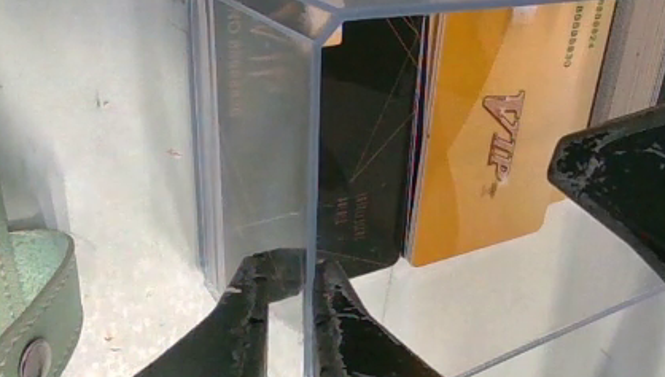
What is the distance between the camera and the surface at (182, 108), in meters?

Around 0.169 meters

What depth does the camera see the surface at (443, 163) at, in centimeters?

Around 19.0 centimeters

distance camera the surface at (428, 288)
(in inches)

Around 9.7 inches

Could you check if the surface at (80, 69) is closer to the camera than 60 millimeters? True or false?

False

